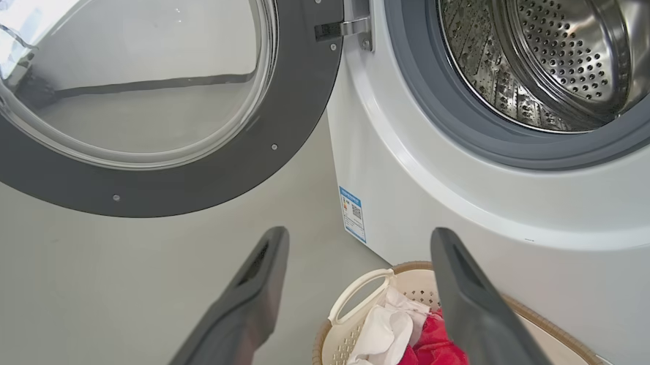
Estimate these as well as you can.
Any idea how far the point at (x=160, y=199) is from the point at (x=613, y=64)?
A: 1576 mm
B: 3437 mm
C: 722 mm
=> C
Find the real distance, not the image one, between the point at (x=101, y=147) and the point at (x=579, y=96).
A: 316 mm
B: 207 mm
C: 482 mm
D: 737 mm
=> D
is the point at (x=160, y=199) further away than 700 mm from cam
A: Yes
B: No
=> B
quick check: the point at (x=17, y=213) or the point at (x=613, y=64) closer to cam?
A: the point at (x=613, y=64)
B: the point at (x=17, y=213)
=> A
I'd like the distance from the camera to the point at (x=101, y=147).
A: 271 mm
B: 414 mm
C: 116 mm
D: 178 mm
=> B
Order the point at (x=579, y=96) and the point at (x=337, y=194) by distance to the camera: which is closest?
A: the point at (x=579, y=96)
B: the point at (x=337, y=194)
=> A
